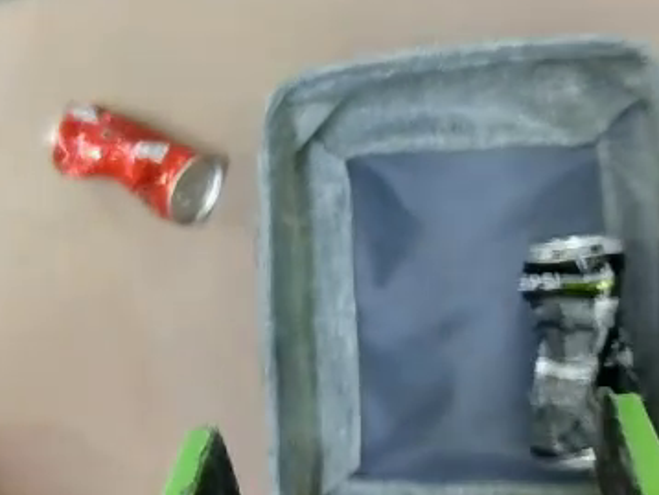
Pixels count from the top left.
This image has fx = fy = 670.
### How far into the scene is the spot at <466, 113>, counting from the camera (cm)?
39.3cm.

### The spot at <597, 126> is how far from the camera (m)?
0.377m.

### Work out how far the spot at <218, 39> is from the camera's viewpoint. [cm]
46.2cm.

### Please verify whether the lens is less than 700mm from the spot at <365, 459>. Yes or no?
Yes.

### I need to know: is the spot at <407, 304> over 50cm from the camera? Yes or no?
No.

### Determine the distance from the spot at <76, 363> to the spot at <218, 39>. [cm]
26.8cm.

